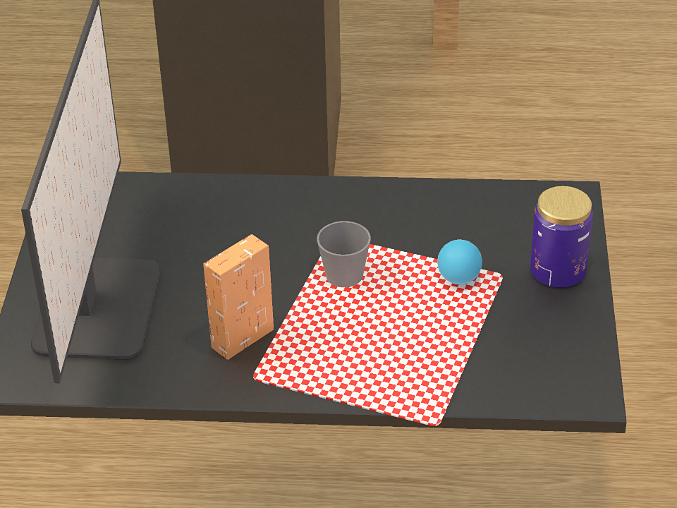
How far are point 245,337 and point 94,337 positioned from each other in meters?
0.230

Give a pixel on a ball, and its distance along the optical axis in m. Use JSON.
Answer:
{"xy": [459, 262], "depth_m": 2.438}

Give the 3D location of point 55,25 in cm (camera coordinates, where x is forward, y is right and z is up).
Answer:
(463.9, -82.7, 66.8)

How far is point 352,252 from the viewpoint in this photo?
251.0cm

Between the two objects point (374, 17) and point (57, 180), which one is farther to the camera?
point (374, 17)

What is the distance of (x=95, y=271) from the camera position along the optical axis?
8.241 feet

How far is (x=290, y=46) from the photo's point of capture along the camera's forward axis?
3.603 m

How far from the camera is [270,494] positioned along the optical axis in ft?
10.741

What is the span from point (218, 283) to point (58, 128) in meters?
0.321

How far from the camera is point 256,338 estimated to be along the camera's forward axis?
239.6cm

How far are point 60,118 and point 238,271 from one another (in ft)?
1.111

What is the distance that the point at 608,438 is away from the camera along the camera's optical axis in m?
3.376

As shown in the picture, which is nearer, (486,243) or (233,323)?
(233,323)

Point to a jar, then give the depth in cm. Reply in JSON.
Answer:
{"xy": [561, 236], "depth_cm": 240.5}

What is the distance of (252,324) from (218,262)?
0.452ft

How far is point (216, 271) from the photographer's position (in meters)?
2.266

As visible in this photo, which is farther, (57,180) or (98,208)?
(98,208)

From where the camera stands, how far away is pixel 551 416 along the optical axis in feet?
7.457

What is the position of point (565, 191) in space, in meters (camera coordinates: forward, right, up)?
(2.435, 0.349, 0.096)
